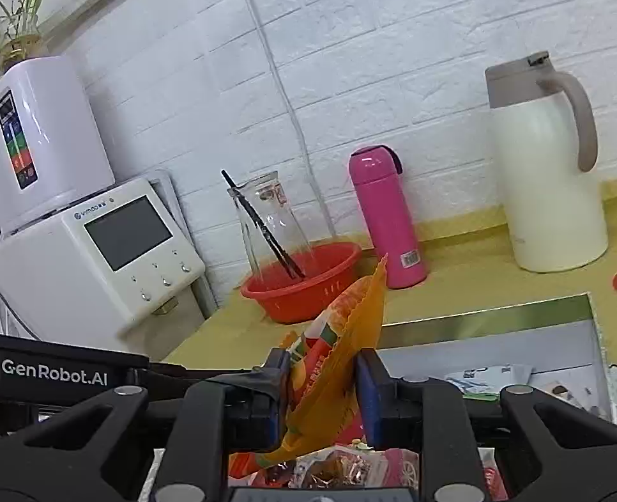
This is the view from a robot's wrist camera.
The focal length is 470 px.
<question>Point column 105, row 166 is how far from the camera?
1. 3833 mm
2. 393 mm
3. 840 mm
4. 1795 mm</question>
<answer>3</answer>
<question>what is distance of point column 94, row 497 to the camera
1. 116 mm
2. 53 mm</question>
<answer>2</answer>
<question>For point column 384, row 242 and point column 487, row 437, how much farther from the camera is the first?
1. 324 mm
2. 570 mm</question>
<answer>2</answer>
